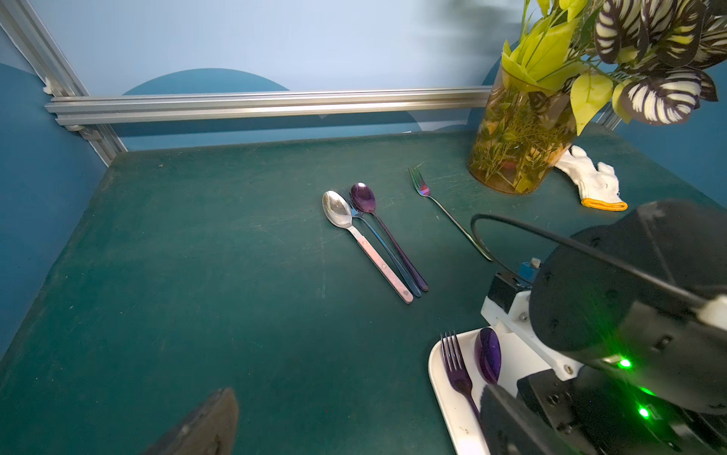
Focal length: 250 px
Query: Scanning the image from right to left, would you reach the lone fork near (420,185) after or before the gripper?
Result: before
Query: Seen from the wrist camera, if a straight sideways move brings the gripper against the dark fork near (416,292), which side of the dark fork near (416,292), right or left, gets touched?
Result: left
